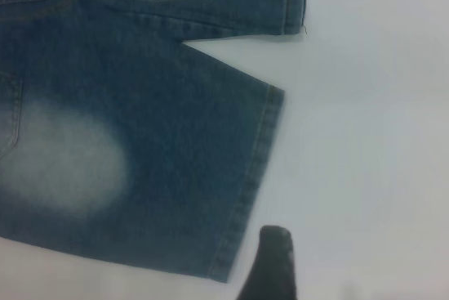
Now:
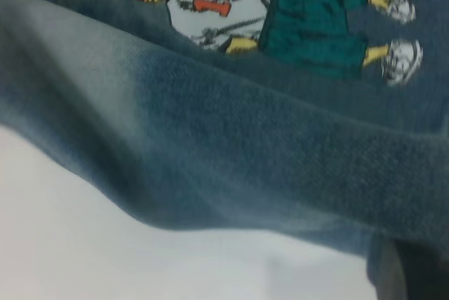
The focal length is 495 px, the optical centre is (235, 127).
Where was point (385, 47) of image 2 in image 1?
out of view
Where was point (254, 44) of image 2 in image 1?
out of view
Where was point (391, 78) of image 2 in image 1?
out of view
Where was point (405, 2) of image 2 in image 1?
out of view
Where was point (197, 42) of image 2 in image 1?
out of view
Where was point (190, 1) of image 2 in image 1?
out of view
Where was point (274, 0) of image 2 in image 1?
out of view
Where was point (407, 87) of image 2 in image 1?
out of view
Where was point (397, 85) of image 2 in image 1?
out of view
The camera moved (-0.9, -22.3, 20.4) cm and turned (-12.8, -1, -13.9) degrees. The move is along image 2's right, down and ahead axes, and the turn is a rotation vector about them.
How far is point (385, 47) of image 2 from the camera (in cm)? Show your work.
In image 1: out of view, so can't triangulate
Estimated depth: about 27.5 cm
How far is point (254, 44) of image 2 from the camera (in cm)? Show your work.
In image 1: out of view, so can't triangulate
Estimated depth: about 28.4 cm
